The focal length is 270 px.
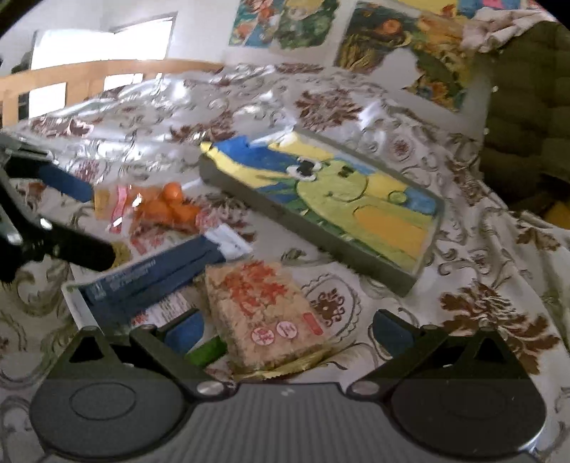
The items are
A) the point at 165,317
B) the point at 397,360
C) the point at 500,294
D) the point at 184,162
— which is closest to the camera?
the point at 397,360

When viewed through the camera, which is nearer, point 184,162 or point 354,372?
point 354,372

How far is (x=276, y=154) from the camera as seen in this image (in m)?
0.479

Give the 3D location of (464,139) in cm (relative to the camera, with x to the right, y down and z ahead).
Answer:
(59.1, -36.5, 69.1)

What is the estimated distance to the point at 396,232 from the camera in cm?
36.4

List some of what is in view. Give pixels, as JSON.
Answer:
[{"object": "bright window", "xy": [142, 36]}, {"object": "wooden rail", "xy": [89, 72]}]

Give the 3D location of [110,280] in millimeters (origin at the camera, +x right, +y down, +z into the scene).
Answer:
(-136, 25, 168)

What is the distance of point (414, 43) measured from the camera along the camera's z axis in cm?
69.1

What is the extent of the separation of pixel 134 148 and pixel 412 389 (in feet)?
1.576

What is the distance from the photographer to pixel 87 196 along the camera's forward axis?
0.177m

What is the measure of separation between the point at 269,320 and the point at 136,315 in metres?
0.097

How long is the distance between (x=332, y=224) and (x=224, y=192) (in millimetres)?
166

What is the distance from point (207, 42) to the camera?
1.019 m

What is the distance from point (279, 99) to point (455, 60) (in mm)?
734

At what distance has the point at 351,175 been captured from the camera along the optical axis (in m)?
0.463

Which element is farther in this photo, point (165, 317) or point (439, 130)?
point (439, 130)

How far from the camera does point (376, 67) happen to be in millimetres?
807

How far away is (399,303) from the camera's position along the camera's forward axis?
23.9 cm
